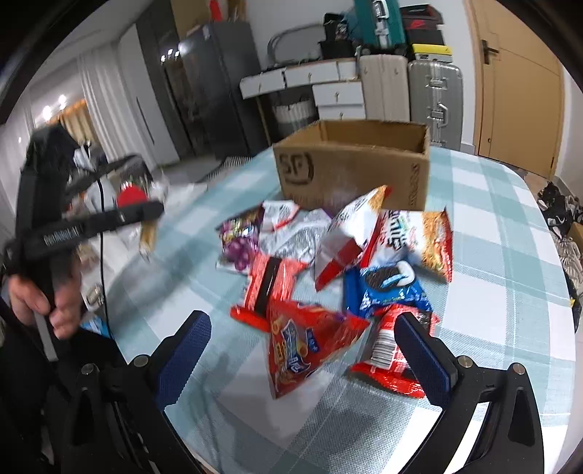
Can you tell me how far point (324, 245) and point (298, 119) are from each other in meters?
1.916

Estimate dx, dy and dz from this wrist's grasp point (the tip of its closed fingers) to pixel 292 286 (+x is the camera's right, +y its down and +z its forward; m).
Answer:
(-0.012, 0.000, 0.116)

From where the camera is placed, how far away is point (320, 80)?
1.368 metres

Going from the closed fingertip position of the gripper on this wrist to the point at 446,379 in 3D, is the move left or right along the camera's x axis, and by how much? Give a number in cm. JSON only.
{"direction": "right", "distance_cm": 4.9}

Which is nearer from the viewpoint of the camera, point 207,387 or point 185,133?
point 207,387

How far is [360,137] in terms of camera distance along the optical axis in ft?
1.292

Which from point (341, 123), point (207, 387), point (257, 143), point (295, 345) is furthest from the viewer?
point (257, 143)

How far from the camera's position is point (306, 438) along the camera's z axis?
0.491 feet

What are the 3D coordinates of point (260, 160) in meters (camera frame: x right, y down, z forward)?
(-0.115, -0.256, 0.575)

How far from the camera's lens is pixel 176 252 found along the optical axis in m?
0.386

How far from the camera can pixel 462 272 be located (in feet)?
0.765

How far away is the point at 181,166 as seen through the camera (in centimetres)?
276.4

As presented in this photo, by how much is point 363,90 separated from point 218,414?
1.839 m

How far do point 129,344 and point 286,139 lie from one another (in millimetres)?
420

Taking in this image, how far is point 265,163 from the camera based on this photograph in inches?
21.92

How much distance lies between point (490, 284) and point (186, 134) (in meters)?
3.410

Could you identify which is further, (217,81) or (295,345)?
(217,81)

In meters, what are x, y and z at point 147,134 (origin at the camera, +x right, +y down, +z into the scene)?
(-2.575, -1.969, 2.664)

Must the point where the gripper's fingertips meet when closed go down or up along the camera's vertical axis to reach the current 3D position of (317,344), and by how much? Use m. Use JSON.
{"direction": "down", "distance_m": 0.027}

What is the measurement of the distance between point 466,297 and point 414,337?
0.633 feet

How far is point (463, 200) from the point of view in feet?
1.085

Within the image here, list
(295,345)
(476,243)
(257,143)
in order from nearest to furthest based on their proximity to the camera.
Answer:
1. (295,345)
2. (476,243)
3. (257,143)

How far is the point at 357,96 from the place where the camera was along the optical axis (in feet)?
4.425

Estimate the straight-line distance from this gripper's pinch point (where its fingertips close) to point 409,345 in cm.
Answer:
6.4

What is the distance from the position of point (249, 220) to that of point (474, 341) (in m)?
0.303

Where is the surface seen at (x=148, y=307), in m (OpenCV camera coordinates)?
(-0.253, 0.091, 0.300)
